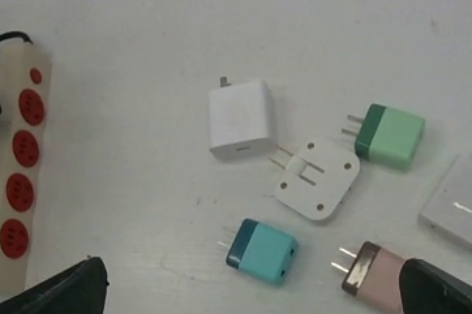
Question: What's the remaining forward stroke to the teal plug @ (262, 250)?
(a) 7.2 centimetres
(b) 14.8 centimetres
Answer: b

